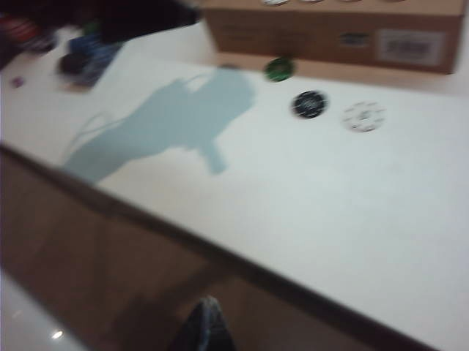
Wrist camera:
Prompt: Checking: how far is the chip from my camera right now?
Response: 41.4 cm

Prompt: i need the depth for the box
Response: 36.1 cm

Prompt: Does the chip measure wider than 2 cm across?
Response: Yes

